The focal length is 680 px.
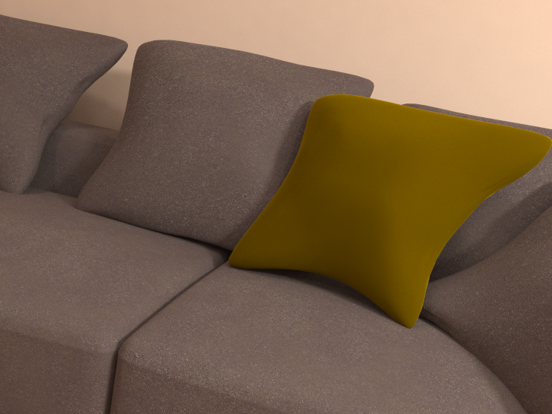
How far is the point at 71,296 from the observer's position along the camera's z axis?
1.35 m

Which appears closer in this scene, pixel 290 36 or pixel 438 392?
pixel 438 392

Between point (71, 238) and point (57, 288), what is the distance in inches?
12.2

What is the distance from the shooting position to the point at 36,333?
1.25 meters

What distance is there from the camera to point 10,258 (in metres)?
1.46

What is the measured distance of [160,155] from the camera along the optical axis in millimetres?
1924

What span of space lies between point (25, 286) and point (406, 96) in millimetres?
1570

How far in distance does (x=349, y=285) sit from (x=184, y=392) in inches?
21.3

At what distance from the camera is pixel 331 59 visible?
2.49 meters

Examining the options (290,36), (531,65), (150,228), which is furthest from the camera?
(290,36)

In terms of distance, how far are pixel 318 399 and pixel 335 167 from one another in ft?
2.13

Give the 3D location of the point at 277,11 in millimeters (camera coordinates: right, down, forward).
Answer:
(5, -719, 2503)

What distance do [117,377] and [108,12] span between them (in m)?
1.81

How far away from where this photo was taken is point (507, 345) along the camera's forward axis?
1324 millimetres

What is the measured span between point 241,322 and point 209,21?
1521mm

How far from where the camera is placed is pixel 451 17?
93.6 inches

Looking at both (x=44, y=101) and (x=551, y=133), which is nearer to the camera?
(x=551, y=133)

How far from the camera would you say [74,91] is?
88.2 inches

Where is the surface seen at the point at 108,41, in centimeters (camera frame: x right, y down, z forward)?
(-57, -56, 230)

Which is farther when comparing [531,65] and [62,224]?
[531,65]

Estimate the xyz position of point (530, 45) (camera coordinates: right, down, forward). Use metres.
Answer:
(0.86, -0.55, 2.34)

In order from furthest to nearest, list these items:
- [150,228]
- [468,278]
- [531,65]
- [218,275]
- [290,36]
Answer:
[290,36] → [531,65] → [150,228] → [218,275] → [468,278]

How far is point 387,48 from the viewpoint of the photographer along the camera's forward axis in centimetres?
244
